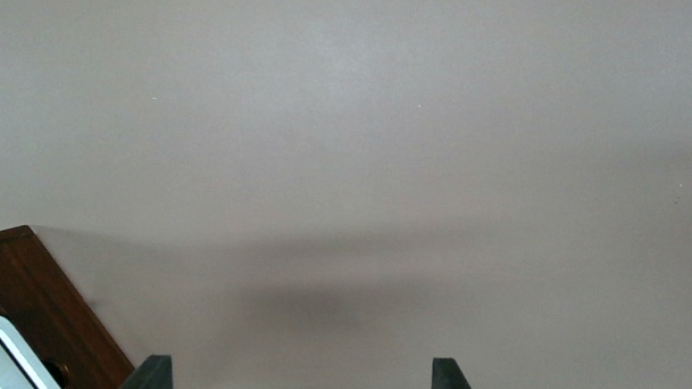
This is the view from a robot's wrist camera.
Exercise: find the lateral displacement from the fingertips to the white bar handle at pixel <10, 374>. [cm] Number only. Use signs: + is right.
=> -30.4
Tool tip moves 20 centimetres along its heading. Still short of the white bar handle at pixel <10, 374> afterwards? Return a boolean.
=> true
